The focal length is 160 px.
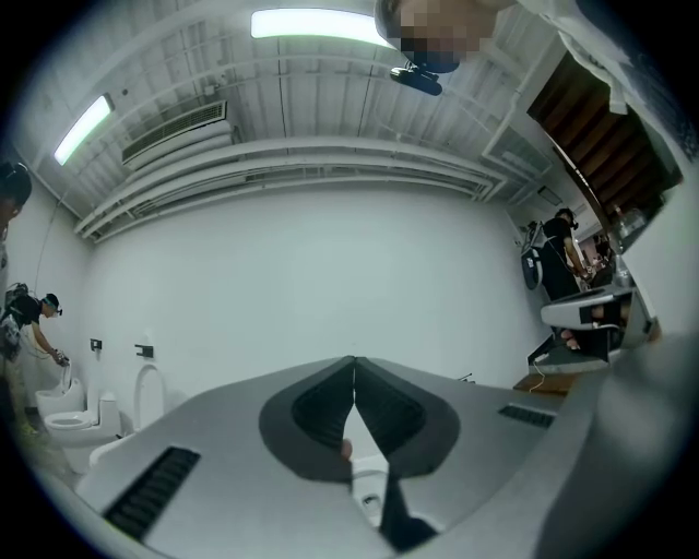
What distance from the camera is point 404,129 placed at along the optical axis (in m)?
1.314

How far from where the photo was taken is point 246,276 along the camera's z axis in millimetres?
1107

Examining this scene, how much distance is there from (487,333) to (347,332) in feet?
4.145

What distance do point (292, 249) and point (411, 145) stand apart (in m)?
1.417

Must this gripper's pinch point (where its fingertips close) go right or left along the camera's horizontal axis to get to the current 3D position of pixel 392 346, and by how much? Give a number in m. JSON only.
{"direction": "right", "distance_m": 0.280}

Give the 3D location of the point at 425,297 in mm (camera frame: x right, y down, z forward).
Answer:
(591, 147, 1236)

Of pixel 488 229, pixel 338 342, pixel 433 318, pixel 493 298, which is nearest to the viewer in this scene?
pixel 338 342

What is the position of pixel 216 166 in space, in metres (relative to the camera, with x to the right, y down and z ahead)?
(-1.172, -0.987, 1.036)

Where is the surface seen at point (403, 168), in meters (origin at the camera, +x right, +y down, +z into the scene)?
(0.584, -1.225, 1.582)

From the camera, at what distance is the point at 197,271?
1057 millimetres

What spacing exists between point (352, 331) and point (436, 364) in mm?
676

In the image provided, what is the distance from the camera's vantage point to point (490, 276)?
1.433 metres

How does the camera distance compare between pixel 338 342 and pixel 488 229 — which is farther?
pixel 488 229

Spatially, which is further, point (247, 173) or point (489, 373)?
point (247, 173)

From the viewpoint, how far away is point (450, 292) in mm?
1290

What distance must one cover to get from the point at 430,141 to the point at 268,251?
81.65 inches

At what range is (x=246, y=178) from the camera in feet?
4.344

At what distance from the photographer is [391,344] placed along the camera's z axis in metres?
1.074

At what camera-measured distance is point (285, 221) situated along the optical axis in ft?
4.352

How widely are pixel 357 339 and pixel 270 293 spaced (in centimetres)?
68.3

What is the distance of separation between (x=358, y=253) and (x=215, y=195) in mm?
1513

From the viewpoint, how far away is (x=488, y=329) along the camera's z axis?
1.208 metres

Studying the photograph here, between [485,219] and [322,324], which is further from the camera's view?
[485,219]

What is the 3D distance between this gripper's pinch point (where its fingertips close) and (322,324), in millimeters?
1004

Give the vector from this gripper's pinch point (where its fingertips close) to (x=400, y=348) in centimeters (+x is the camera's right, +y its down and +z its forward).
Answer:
(33.6, 43.3, 95.9)

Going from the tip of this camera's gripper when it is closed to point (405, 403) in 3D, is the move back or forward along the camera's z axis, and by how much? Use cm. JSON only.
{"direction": "back", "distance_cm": 4.7}

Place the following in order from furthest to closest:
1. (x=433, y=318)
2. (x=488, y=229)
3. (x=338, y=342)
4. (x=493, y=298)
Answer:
1. (x=488, y=229)
2. (x=493, y=298)
3. (x=433, y=318)
4. (x=338, y=342)
